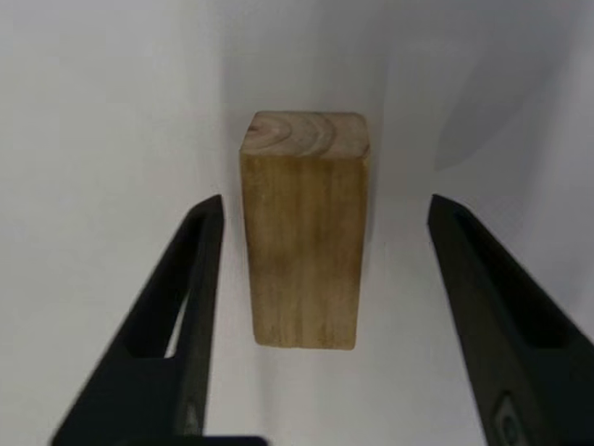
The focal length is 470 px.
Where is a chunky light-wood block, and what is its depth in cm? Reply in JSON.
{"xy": [306, 147], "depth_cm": 10.5}
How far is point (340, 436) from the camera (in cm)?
20.2
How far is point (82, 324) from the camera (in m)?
0.179
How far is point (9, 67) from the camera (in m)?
0.126
